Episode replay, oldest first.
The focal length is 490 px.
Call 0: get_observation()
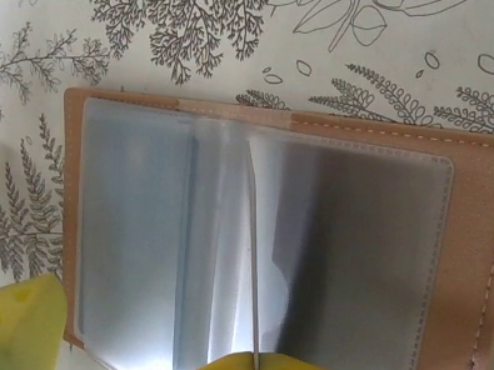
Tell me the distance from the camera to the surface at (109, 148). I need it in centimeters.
18.6 centimetres

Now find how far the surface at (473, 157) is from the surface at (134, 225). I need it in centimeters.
11.9 centimetres

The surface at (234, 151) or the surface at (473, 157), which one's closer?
the surface at (473, 157)

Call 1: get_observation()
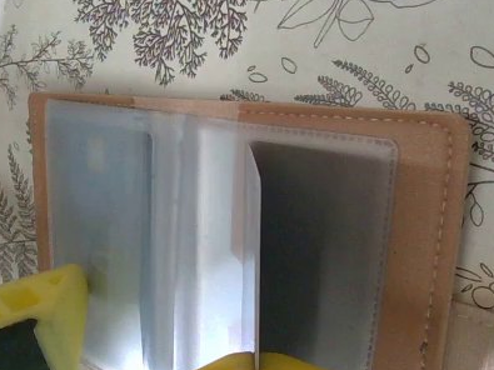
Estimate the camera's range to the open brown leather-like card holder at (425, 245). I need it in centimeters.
10.9 centimetres

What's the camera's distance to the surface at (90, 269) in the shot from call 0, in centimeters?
19.9 centimetres

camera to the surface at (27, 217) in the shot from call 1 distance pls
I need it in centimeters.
21.3 centimetres

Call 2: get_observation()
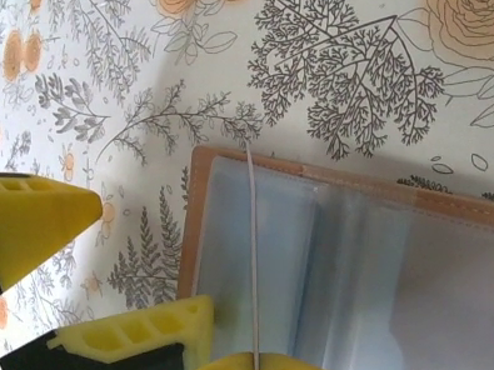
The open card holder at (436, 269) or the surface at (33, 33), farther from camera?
the surface at (33, 33)

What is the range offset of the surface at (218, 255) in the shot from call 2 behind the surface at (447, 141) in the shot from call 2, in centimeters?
6.4 centimetres

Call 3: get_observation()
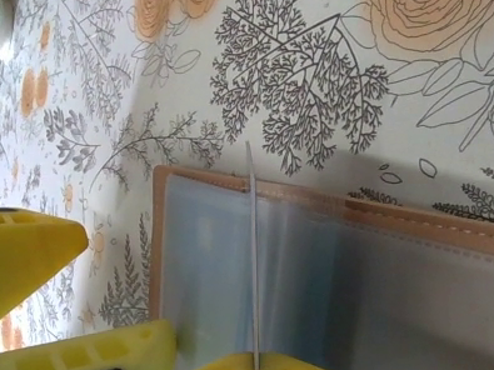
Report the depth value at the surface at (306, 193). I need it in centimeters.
13.9 centimetres

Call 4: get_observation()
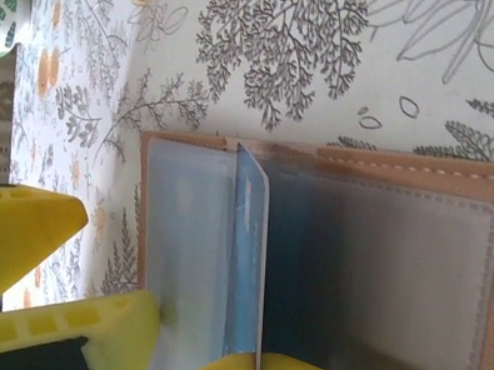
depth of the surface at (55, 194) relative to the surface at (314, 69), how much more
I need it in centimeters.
12.4 centimetres

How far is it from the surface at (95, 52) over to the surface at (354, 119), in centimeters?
20.9 centimetres

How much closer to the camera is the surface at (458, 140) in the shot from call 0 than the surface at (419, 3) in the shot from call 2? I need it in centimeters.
3.1 centimetres

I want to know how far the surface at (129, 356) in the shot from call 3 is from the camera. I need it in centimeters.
15.1 centimetres

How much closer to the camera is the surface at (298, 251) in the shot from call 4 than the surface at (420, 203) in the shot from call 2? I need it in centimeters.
2.4 centimetres

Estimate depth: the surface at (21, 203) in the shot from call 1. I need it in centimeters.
21.5 centimetres

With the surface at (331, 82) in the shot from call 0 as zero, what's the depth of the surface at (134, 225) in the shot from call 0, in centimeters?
5.1 centimetres

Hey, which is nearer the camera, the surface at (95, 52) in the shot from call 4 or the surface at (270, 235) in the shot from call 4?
the surface at (270, 235) in the shot from call 4

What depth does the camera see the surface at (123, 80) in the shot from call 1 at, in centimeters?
16.8 centimetres

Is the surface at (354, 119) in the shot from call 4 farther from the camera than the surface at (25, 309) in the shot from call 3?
nope

